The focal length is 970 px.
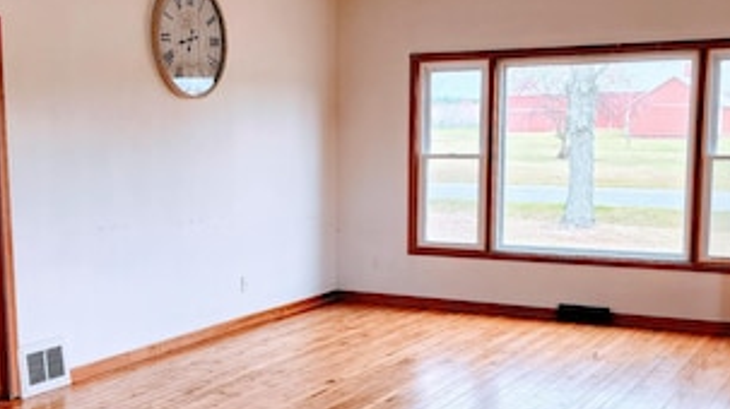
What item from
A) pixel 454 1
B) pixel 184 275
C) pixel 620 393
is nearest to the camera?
pixel 620 393

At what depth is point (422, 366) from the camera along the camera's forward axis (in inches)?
236

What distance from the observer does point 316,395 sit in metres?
5.28

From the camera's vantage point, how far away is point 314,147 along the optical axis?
8057 millimetres

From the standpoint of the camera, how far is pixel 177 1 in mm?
6316

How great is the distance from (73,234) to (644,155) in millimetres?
4159

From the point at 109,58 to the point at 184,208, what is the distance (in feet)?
3.88

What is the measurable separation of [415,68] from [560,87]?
1.17 metres

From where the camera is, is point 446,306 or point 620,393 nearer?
point 620,393

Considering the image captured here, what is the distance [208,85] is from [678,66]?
334cm

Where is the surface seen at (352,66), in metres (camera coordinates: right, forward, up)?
(-0.11, 8.24, 1.15)

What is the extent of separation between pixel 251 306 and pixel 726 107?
3685 millimetres

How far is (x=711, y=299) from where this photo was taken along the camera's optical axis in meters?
7.12

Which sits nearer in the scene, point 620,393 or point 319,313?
point 620,393

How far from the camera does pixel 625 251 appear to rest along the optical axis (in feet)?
24.5

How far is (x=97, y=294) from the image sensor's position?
5780 millimetres

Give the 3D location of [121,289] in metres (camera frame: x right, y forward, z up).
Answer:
(-1.52, 5.97, -0.53)

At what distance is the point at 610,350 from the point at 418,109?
8.48ft

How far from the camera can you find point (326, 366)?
19.6 feet

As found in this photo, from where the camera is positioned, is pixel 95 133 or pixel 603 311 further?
pixel 603 311

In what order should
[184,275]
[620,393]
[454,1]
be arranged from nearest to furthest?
[620,393] → [184,275] → [454,1]

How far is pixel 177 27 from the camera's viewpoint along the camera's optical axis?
634cm

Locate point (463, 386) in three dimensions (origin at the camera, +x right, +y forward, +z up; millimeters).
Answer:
(559, 5538, -1037)
